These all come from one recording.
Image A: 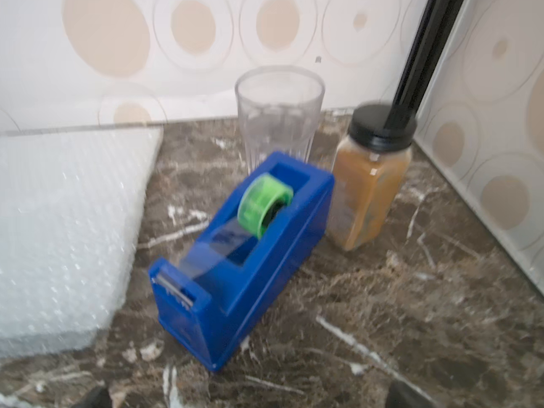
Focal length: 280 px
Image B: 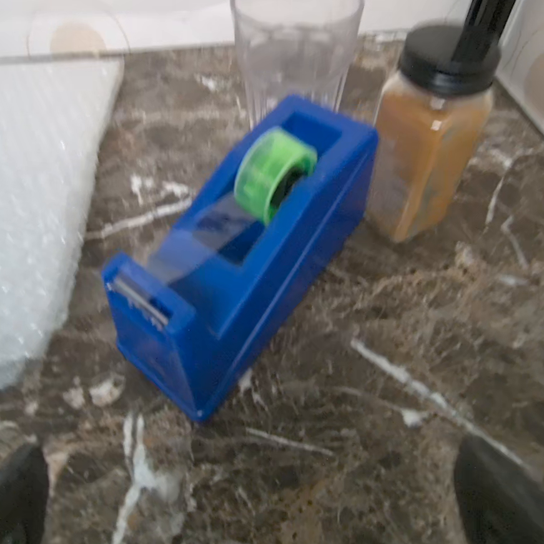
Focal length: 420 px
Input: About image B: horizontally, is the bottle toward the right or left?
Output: right
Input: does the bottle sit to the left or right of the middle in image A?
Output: right
